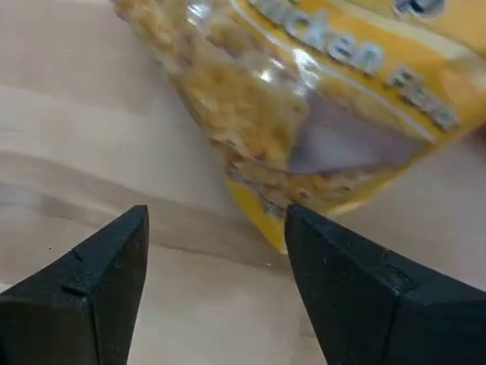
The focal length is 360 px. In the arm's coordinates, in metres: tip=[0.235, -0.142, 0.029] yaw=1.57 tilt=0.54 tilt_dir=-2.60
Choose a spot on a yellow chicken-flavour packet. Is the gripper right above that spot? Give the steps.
Yellow chicken-flavour packet: at (327, 88)
Spot straight below the gripper: (244, 220)
Error right in the picture ~ 0.030 m
Error up in the picture ~ 0.037 m
Picture right, in the arm's axes = (cos(yaw), sin(yaw)) = (cos(1.57), sin(1.57)) = (0.001, 1.000)
Picture up, in the arm's axes = (-sin(yaw), cos(yaw)) = (-1.000, 0.001)
Move = error right * picture right + error up * picture up = 0.030 * (0.001, 1.000) + 0.037 * (-1.000, 0.001) = (-0.037, 0.030) m
Target = tip + move = (0.235, -0.142) + (-0.037, 0.030) = (0.198, -0.112) m
Distance to move = sqrt((-0.037)**2 + 0.030**2) = 0.048 m
Lined up (within 0.02 m)? 0.048 >= 0.02, so no
